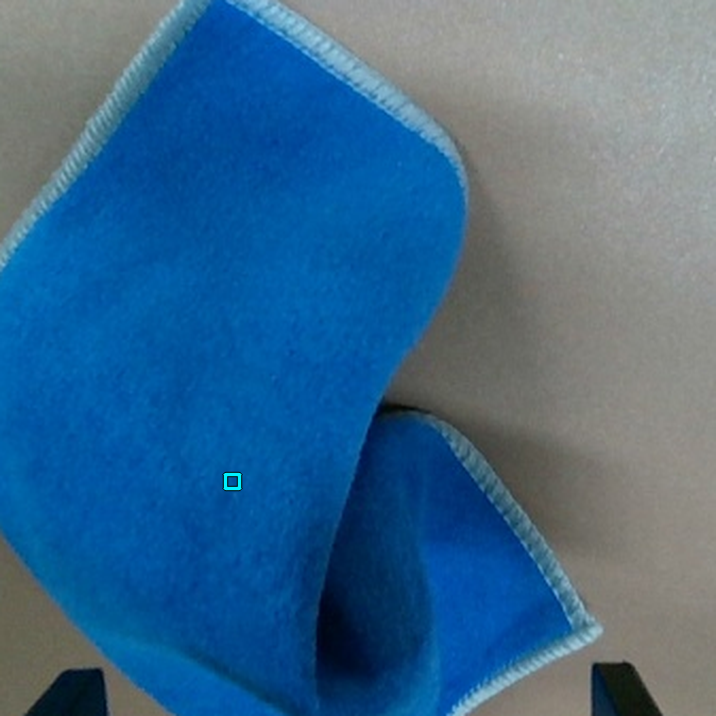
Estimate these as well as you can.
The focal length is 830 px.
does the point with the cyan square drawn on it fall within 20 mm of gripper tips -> No.
